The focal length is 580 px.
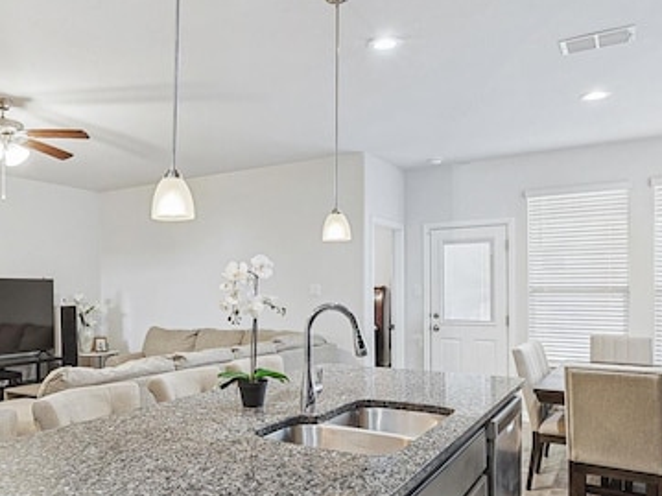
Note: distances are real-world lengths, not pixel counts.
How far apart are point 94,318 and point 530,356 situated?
17.2ft

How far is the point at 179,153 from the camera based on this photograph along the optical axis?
18.6ft

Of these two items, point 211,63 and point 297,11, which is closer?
point 297,11

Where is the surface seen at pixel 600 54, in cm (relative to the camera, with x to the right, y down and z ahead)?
(153, -110, 367)

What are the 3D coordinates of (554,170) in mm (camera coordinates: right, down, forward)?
(2170, -743, 6113)

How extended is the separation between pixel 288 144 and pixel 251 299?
11.7 feet

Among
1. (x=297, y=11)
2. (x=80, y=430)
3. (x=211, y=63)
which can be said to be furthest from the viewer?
(x=211, y=63)

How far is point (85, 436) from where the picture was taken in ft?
5.32

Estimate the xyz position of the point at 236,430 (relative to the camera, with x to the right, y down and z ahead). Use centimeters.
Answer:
(-29, 57, 173)

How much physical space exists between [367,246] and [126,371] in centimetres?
304

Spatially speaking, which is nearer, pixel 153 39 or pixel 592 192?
pixel 153 39

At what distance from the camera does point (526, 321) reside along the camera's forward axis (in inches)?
242

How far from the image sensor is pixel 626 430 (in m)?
3.18

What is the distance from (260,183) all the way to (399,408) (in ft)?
14.7

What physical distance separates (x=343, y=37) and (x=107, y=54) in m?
1.35

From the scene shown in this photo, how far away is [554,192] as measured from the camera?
19.9 feet

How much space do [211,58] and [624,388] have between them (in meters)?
2.89

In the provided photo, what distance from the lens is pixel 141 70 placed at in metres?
3.59

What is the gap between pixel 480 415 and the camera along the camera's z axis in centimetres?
202

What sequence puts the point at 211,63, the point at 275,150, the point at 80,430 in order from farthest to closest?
the point at 275,150 → the point at 211,63 → the point at 80,430

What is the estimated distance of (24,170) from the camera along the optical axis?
619 cm

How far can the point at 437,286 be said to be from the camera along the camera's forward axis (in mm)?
6591

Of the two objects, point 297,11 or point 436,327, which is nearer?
point 297,11
